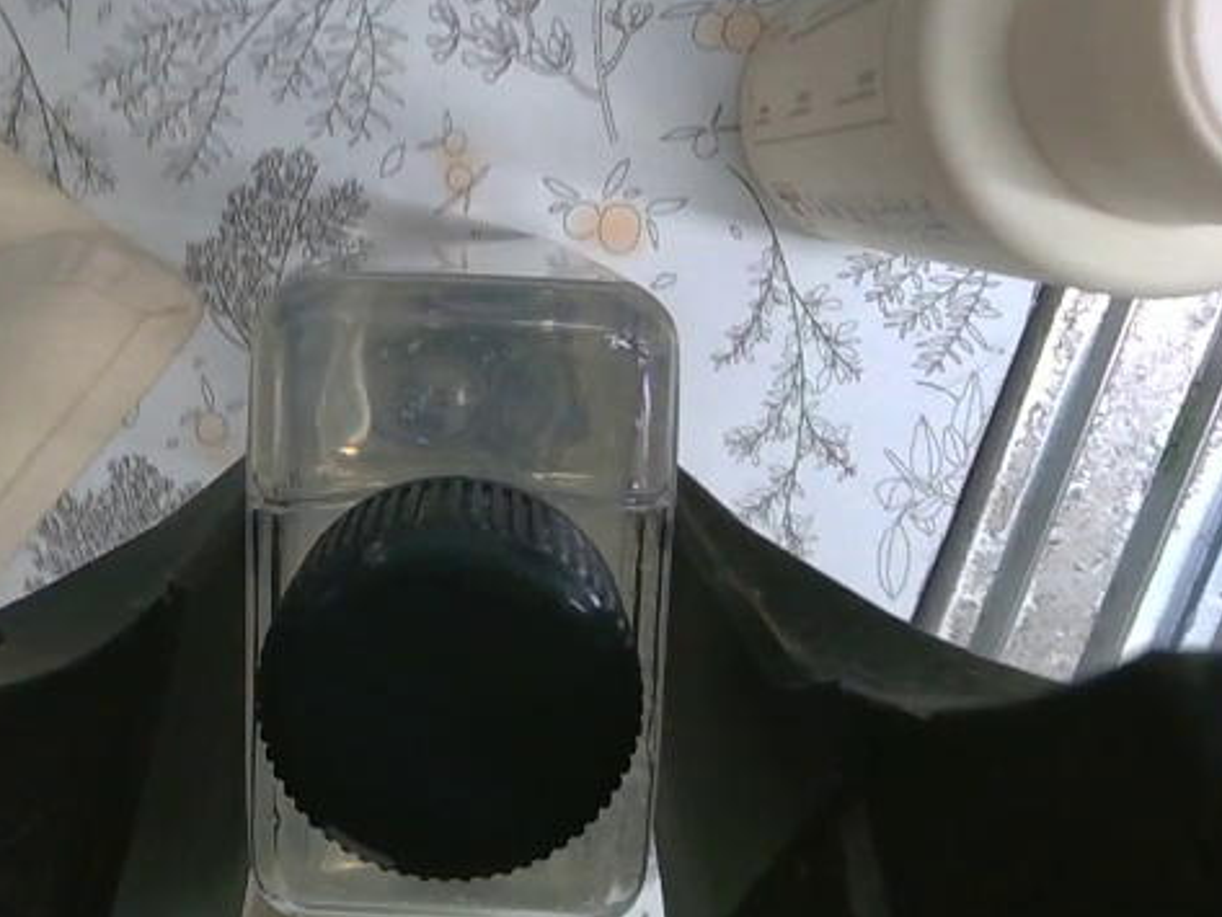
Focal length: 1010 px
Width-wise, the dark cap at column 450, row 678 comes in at 3.4 cm.
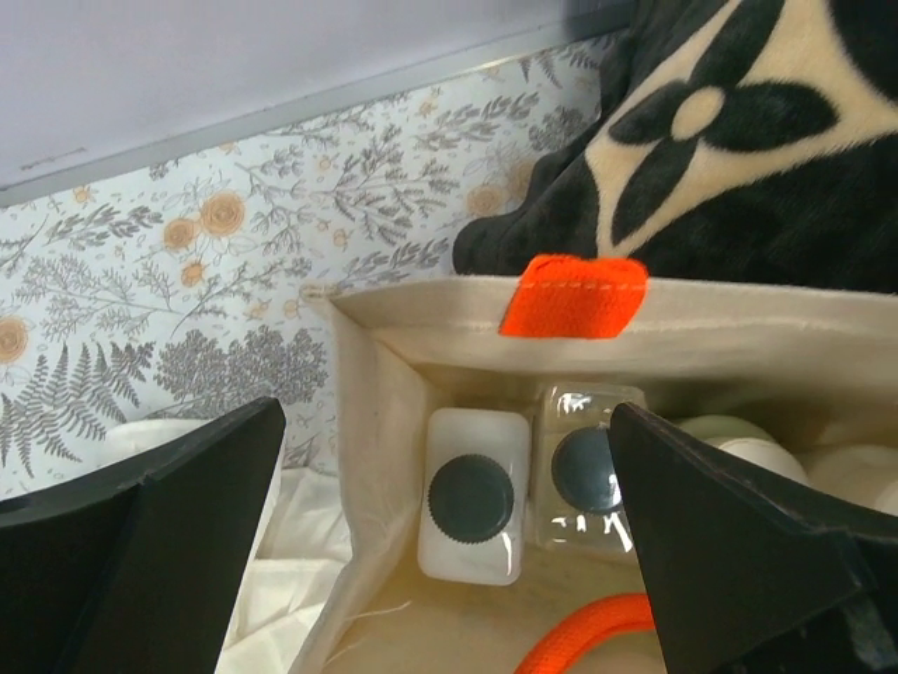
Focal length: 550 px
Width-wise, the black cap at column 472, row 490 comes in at 3.4 cm.
